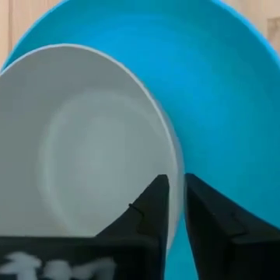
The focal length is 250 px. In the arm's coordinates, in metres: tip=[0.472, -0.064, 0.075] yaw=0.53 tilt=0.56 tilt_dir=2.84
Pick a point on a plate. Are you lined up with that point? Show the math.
Plate: pixel (250, 116)
Going straight down, the gripper lands at: (206, 172)
Error right in the image ≈ 0.030 m
Error up in the image ≈ 0.035 m
Image right, in the arm's axes = (cos(yaw), sin(yaw)) = (cos(0.53), sin(0.53)) = (0.863, 0.506)
Image up, in the arm's axes = (-sin(yaw), cos(yaw)) = (-0.506, 0.863)
Move = error right × image right + error up × image up = 0.030 × (0.863, 0.506) + 0.035 × (-0.506, 0.863) = (0.008, 0.045) m
Goal = tip + move = (0.472, -0.064) + (0.008, 0.045) = (0.480, -0.019) m
Length of the move = √(0.008² + 0.045²) = 0.046 m
Lined up (within 0.02 m)? 0.046 ≥ 0.02, so no
